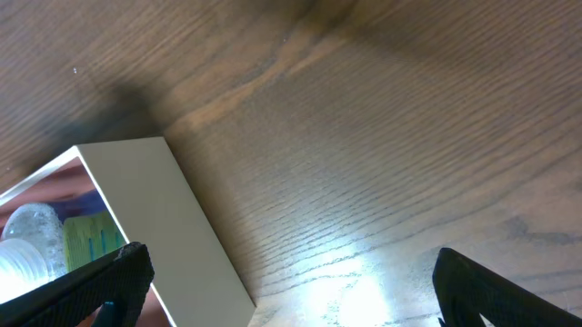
How far is the white cap near [23, 264] from where the fingertips are? No need to be exact.
Approximately 7 inches
